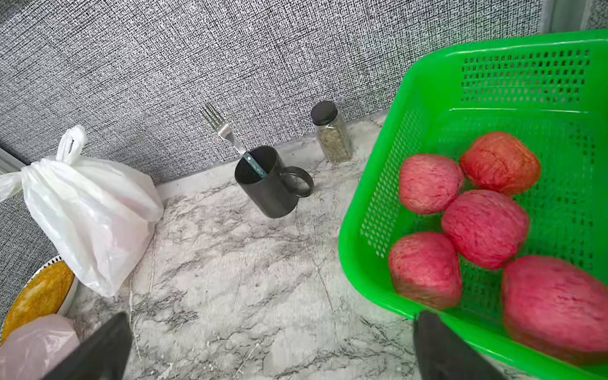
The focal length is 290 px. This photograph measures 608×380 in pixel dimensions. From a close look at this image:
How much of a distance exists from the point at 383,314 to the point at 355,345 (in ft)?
0.162

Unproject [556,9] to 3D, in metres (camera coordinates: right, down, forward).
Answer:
(0.360, -0.243, 0.441)

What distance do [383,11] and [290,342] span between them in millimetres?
488

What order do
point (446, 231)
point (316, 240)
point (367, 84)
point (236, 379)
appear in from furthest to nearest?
point (367, 84)
point (316, 240)
point (236, 379)
point (446, 231)

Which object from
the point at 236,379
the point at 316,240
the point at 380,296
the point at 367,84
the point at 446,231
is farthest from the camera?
the point at 367,84

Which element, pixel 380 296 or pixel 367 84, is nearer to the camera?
pixel 380 296

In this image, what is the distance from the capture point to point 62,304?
1.897 feet

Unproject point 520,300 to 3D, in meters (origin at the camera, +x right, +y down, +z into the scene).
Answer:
(0.185, 0.087, 0.283)

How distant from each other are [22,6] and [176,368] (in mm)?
650

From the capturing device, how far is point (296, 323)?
419mm

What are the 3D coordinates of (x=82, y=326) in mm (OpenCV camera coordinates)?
(-458, 262, 573)

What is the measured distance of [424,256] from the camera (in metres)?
0.322

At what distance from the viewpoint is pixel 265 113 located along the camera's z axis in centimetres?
61.8

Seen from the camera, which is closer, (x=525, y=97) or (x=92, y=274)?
(x=525, y=97)

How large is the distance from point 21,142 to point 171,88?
498 mm

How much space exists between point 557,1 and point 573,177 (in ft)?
0.773

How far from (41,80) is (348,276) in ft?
2.420

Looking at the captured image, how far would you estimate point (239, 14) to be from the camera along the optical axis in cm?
47.2

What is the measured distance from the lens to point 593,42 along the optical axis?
0.379m

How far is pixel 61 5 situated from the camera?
454 mm

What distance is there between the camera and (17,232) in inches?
29.09

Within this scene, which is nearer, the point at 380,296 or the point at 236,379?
the point at 380,296

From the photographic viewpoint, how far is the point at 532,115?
45.5 centimetres
